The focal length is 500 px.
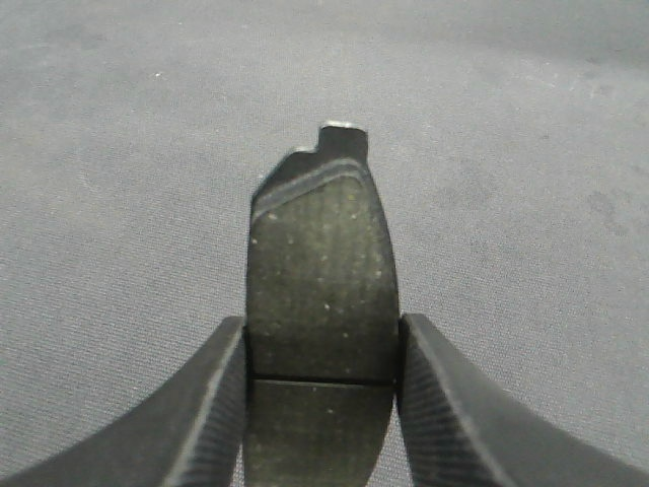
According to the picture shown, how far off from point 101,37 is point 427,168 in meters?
0.384

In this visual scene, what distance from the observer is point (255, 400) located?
0.115m

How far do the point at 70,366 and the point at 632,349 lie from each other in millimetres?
352

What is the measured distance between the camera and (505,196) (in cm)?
40.5

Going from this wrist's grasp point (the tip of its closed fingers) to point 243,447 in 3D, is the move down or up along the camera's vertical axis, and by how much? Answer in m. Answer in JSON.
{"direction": "down", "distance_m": 0.023}

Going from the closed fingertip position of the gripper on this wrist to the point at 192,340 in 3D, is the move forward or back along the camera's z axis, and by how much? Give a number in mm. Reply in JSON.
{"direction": "forward", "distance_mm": 202}

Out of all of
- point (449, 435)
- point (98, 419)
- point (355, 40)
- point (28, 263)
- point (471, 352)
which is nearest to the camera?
point (449, 435)

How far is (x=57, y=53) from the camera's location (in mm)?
526

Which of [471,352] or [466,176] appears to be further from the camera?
[466,176]

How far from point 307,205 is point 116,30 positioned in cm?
54.6

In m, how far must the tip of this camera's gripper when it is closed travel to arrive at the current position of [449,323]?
0.229

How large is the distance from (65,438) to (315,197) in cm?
26.0

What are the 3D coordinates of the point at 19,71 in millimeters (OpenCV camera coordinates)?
(-305, -156, 506)

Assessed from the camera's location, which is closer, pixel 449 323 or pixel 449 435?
pixel 449 435

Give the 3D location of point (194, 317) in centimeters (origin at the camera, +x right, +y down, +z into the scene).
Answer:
(-8.6, 5.9, 33.3)

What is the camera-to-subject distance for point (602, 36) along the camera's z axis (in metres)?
0.566

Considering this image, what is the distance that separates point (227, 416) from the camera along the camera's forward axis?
95mm

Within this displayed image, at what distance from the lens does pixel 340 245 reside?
10.8 centimetres

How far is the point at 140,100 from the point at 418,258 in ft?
0.993

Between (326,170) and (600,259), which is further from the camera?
(600,259)

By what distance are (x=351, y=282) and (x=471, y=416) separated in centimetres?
4.1

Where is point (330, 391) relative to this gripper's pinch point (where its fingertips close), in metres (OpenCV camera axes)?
(0.001, 0.008, -0.005)

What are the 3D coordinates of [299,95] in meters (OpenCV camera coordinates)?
(-0.024, -0.128, 0.488)

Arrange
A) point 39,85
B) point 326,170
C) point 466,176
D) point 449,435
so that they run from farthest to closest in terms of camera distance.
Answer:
1. point 39,85
2. point 466,176
3. point 326,170
4. point 449,435

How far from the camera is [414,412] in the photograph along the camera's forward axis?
10.2cm

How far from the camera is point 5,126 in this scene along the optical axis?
451mm

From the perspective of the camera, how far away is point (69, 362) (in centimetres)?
31.2
